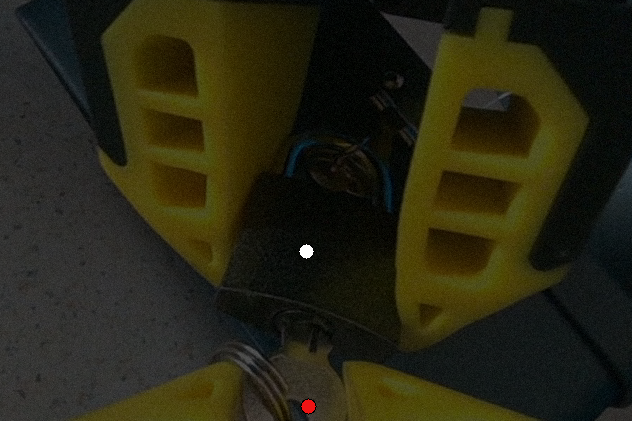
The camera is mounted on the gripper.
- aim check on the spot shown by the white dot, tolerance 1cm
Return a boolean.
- false
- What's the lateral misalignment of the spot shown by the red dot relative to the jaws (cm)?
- My estimate is 0.2cm to the right.
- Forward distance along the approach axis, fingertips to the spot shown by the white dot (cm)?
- 0.9cm forward.
